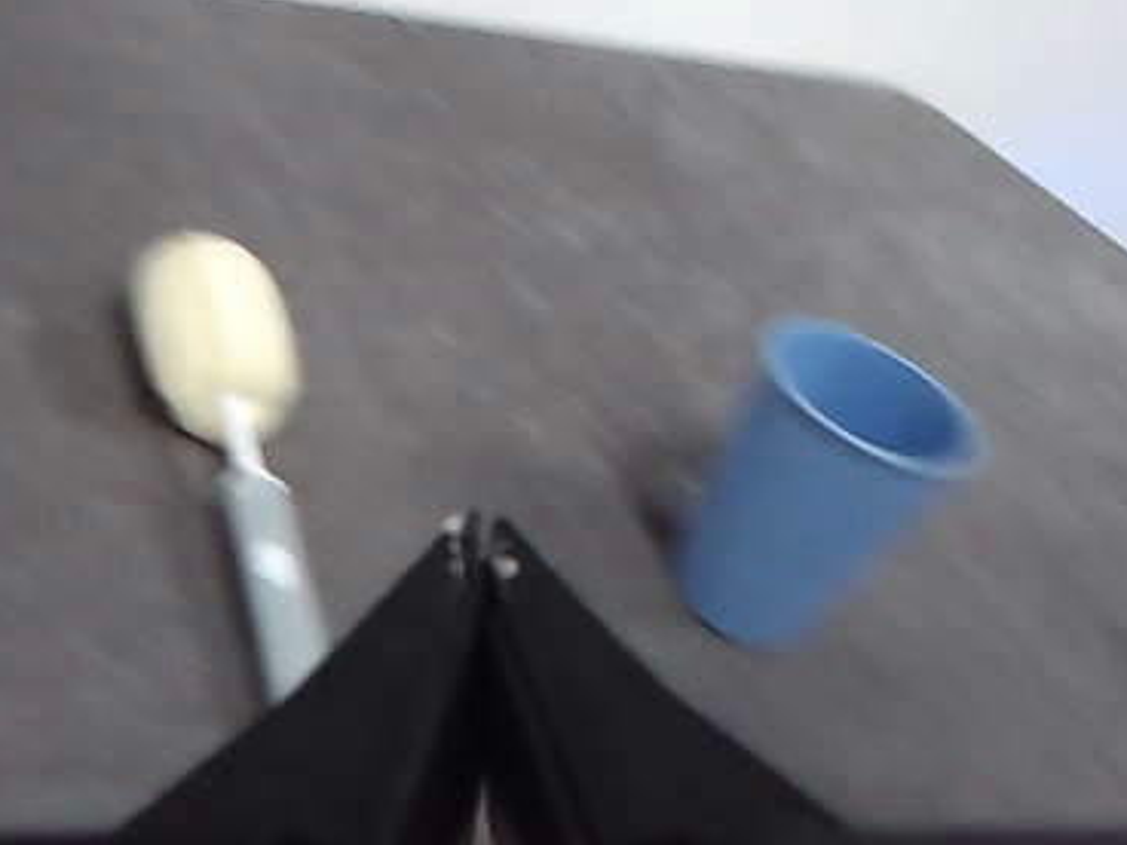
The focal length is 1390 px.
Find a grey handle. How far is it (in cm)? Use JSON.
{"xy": [261, 515], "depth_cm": 46.7}
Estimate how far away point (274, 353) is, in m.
0.508
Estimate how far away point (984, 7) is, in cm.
119.6
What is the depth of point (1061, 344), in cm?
88.6
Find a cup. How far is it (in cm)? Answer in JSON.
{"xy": [846, 445], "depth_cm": 47.1}
